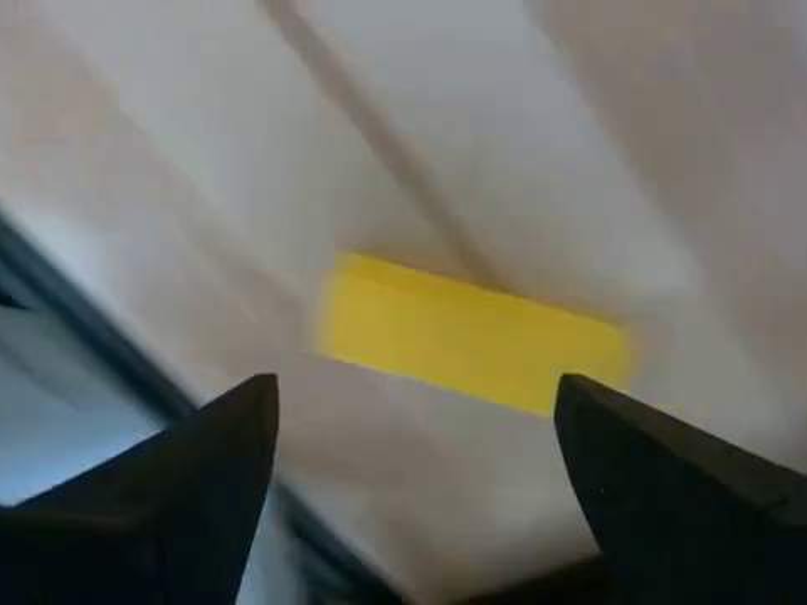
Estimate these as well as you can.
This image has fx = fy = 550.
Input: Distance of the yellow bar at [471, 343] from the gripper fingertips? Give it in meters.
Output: 0.040
